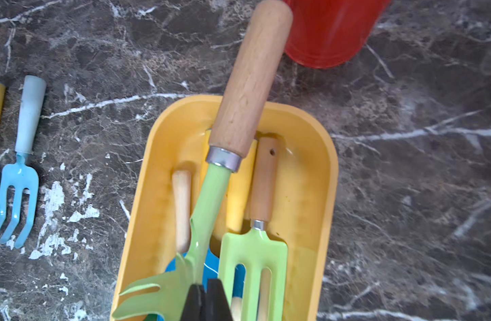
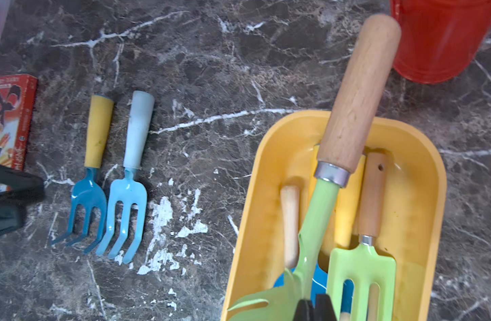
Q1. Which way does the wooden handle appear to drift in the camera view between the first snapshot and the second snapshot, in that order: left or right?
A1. Right.

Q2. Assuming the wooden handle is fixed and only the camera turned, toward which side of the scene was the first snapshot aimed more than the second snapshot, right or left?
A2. Right.

